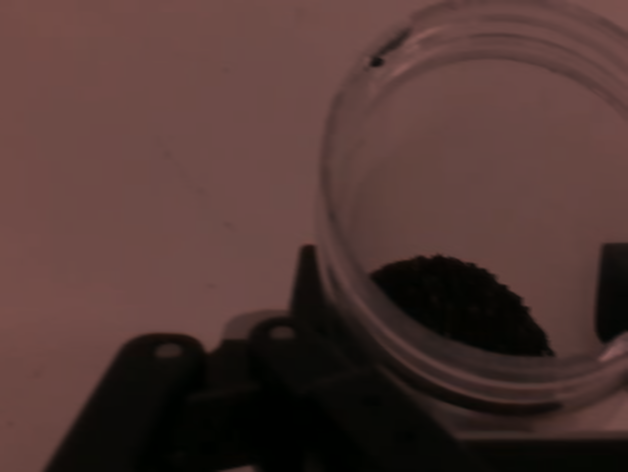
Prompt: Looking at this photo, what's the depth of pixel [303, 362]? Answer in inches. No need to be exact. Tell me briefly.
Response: Maybe 5 in.

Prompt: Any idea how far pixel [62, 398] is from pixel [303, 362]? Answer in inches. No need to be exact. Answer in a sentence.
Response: They're about 10 in apart.

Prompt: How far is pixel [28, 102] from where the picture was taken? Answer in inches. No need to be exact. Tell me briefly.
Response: 18 in or so.

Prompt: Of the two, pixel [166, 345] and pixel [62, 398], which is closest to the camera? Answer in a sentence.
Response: Pixel [166, 345] is closer to the camera.

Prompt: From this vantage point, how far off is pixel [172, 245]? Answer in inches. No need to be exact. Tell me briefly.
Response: About 16 in from the camera.

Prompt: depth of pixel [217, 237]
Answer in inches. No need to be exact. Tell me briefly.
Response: Estimated at 16 in.

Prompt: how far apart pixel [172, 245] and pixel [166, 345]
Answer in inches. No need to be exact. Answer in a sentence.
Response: That's roughly 11 in.

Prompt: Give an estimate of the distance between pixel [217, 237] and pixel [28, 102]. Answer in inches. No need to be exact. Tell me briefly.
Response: Looks like 5 in.

